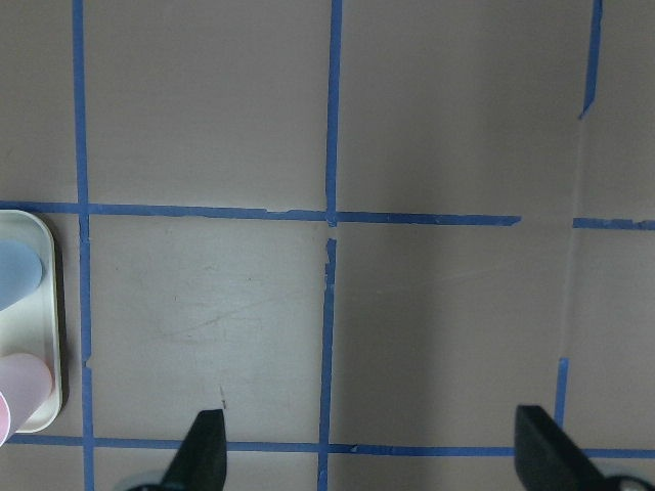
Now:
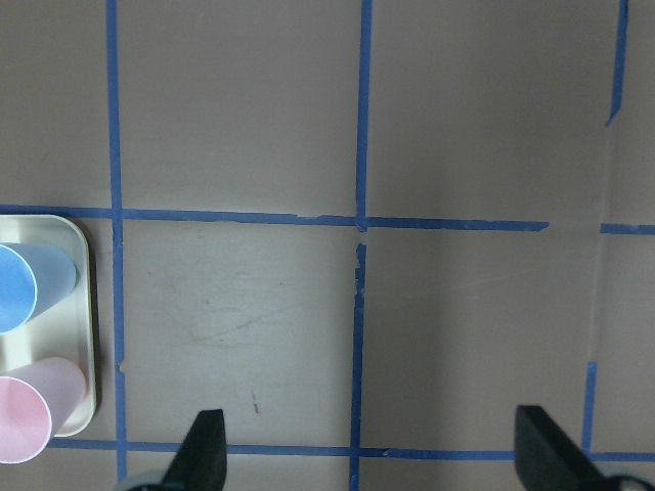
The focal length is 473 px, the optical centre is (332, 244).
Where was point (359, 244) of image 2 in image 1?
[329, 239]
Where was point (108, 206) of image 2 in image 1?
[75, 200]
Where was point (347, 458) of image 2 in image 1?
[315, 454]
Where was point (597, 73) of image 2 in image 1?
[569, 65]
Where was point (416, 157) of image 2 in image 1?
[385, 150]
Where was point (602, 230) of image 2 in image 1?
[575, 225]
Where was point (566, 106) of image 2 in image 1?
[538, 100]
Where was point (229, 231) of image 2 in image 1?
[197, 226]
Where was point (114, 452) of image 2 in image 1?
[80, 448]
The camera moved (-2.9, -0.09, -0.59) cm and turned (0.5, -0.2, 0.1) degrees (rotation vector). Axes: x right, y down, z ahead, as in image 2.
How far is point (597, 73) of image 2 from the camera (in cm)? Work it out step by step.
In image 1: (569, 65)
Lens distortion: small
Corrected for the turn = (569, 65) rotated by (-0.5, 0.2, -0.1) degrees = (570, 69)
Parallax in x = 570 - 597 = -27 px
Pixels from centre = 570 - 332 = 238 px
Depth = (focal length * move right - pixels from centre * move ahead) / parallax = (473 * (-2.9) - 238 * (-0.59)) / (-27) = (-1371.7 - (-140.42)) / (-27) = -1231.28 / (-27) = 45.6 cm
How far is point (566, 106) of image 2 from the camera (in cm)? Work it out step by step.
In image 1: (538, 100)
Lens distortion: small
Corrected for the turn = (538, 100) rotated by (-0.5, 0.2, -0.1) degrees = (539, 104)
Parallax in x = 539 - 566 = -27 px
Pixels from centre = 539 - 332 = 207 px
Depth = (focal length * move right - pixels from centre * move ahead) / parallax = (473 * (-2.9) - 207 * (-0.59)) / (-27) = (-1371.7 - (-122.13)) / (-27) = -1249.57 / (-27) = 46.3 cm
